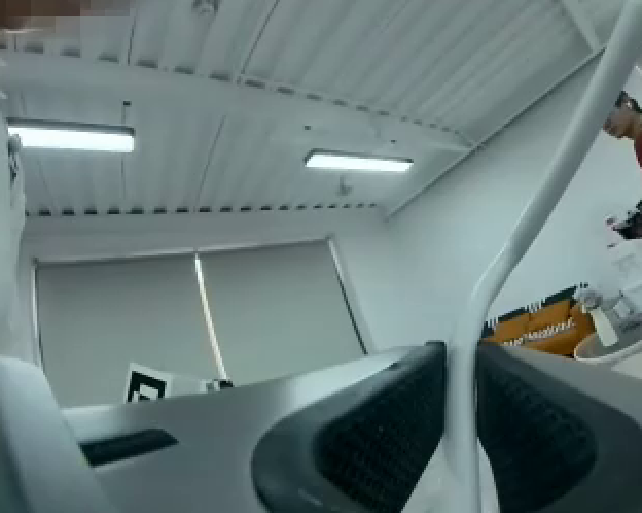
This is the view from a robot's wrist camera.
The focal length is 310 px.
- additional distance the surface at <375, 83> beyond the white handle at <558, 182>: 7.5 feet
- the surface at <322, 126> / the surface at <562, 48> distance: 8.6 feet
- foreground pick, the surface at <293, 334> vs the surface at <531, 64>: The surface at <531, 64>
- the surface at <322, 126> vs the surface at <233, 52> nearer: The surface at <233, 52>
